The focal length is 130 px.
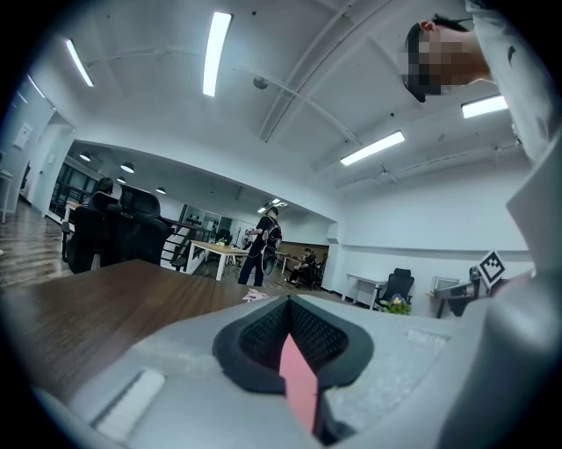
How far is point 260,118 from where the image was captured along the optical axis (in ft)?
7.74

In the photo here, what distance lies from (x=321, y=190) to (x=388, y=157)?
1.85m

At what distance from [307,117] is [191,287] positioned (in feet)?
9.70

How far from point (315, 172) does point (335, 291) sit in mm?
3392

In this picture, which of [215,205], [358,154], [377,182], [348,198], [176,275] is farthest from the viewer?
[215,205]

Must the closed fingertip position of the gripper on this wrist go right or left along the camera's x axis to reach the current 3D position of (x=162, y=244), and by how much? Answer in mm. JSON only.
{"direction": "left", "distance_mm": 764}

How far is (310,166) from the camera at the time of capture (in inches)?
133.55

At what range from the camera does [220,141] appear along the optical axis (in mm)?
2409

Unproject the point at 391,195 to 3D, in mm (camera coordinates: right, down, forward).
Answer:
(2473, -731, 2537)

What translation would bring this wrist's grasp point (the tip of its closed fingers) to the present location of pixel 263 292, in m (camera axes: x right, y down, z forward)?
(-0.115, 0.287, 0.532)

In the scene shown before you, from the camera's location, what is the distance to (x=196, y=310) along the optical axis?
31.4 cm

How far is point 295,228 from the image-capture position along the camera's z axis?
5.91 meters

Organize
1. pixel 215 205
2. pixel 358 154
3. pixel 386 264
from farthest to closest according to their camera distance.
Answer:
pixel 215 205 > pixel 386 264 > pixel 358 154

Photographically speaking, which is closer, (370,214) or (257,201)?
(370,214)

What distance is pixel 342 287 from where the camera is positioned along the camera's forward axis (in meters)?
3.29

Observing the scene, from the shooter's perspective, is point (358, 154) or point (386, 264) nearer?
point (358, 154)

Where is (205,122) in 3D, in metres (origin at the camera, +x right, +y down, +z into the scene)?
(-1.744, -2.340, 2.214)

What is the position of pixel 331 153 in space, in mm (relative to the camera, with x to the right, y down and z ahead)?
(1114, -1772, 2799)

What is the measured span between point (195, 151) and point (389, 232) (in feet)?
14.64

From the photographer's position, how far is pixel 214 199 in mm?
4655

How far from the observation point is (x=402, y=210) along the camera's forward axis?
2.25 m

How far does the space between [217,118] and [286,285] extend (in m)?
4.55

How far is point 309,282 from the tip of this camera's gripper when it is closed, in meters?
4.35

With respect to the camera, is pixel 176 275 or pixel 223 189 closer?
pixel 176 275

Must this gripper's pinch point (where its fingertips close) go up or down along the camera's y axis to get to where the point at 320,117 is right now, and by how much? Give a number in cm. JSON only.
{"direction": "up", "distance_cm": 209.2}

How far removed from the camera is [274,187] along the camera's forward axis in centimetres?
294.5

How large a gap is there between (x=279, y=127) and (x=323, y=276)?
4.11 meters
